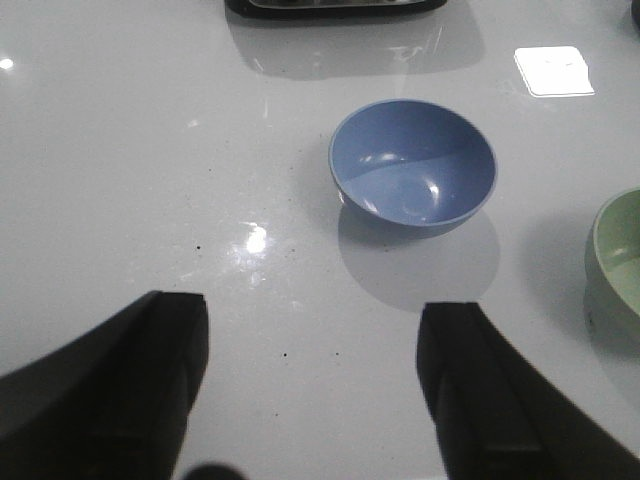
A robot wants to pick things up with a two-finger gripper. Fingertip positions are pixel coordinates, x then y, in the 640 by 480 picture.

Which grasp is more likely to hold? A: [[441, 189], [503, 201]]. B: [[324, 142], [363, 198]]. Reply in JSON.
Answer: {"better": "A", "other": "off_balance"}

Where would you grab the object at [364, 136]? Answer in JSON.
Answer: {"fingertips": [[436, 190], [497, 214]]}

